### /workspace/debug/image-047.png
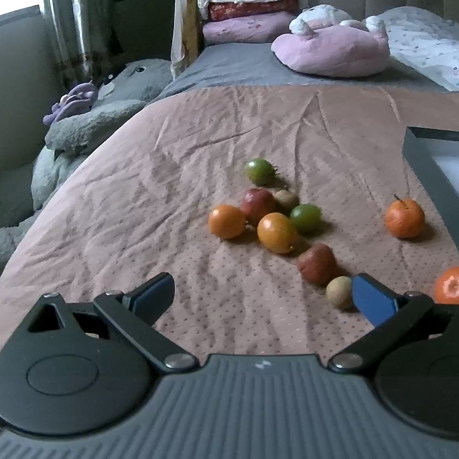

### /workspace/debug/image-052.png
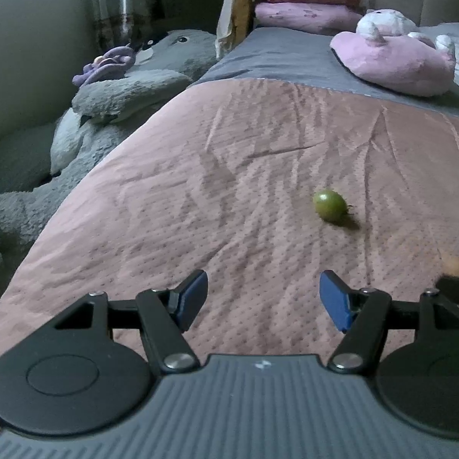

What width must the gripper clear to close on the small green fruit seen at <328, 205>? 3.8 centimetres.
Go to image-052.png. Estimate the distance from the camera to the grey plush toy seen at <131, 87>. 70.2 centimetres.
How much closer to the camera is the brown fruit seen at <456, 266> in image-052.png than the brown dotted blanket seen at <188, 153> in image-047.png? 21.3 centimetres.
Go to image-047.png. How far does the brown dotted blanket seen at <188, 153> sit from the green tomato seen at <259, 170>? 12.0 centimetres.
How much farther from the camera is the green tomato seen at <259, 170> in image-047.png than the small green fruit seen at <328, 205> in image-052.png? 4.3 centimetres.
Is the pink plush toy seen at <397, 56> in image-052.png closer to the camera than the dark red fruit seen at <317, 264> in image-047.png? No.
